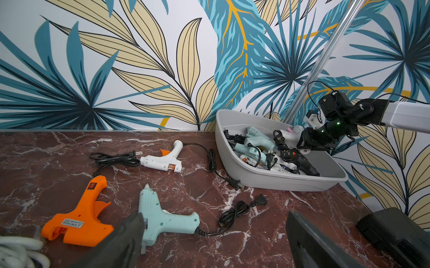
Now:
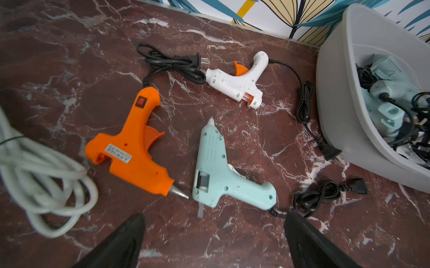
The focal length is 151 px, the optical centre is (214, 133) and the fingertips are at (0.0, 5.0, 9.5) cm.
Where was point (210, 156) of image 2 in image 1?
[146, 207]
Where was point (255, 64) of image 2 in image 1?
[174, 147]
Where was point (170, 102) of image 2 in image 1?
[115, 183]
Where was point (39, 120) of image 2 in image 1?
out of view
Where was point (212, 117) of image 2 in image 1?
[147, 183]
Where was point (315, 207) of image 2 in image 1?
[232, 220]
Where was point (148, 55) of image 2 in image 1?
[97, 158]
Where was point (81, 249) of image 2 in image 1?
out of view
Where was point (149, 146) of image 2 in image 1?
[98, 214]
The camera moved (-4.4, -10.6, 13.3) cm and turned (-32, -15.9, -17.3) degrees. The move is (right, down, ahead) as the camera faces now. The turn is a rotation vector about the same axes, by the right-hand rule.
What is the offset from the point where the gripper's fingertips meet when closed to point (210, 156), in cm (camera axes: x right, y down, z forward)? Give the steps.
Match in image 1: (146, 207)
Lens distortion: small, but non-square pixels can throw off triangulation
Depth by eye ≈ 19.8 cm
Right of the camera = (x − centre x) × depth / focal length = (210 − 214) × 19.8 / 151 = -0.5 cm
Down from the camera = (y − centre y) × depth / focal length = (156 − 133) × 19.8 / 151 = 3.0 cm
Offset = (right, down, depth) − fingertips = (-0.5, 3.0, 19.8) − (0.0, 5.0, 9.5) = (-0.5, -2.0, 10.3) cm
Between the fingers? no
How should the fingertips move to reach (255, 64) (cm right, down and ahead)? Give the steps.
Match in image 1: (174, 147)
Lens distortion: small
Corrected for the turn = (174, 147) rotated by (32, 15.9, 17.3) degrees = (226, 51)
Parallax in x = 226 − 255 = -29 px
Pixels from centre = 226 − 214 = 12 px
Depth = (focal length × move right − pixels from centre × move ahead) / parallax = (151 × (-4.4) − 12 × 13.3) / (-29) = (-664.4 − 159.6) / (-29) = -824 / (-29) = 28.4 cm
Right of the camera ≈ 7.6 cm
Down from the camera ≈ -12.2 cm
Offset = (right, down, depth) − fingertips = (7.6, -12.2, 28.4) − (0.0, 5.0, 9.5) = (7.6, -17.2, 18.9) cm
Between the fingers? no
